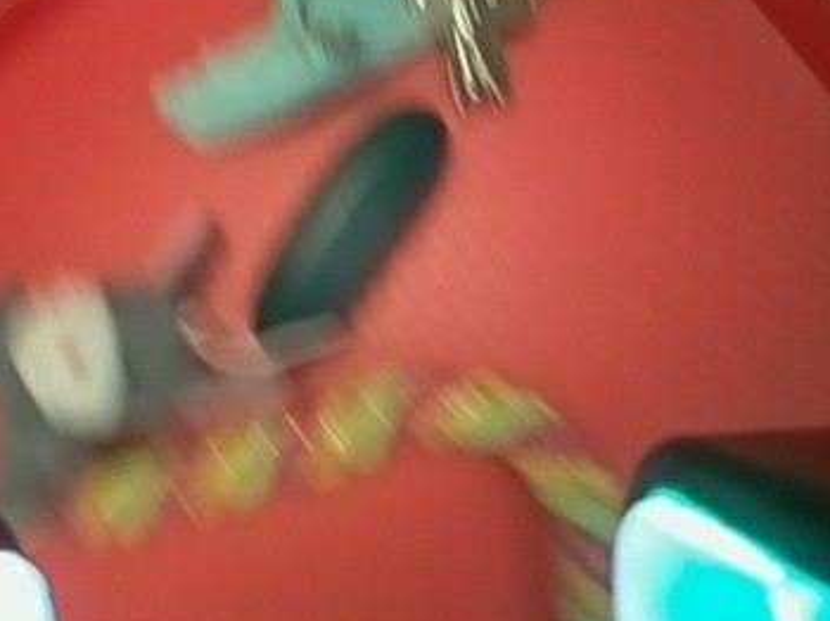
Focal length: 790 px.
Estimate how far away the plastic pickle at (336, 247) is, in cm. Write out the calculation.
Real size: about 7.0 cm
Edge pixels: (282, 329), (428, 110)
Size in pixels = sqrt((428 - 282)^2 + (329 - 110)^2) = 263 px
Depth = focal length * real size / size in pixels = 790 * 7.0 / 263 = 21.0 cm
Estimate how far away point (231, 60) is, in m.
0.22
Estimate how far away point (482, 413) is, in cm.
21.0
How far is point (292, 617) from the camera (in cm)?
21.2
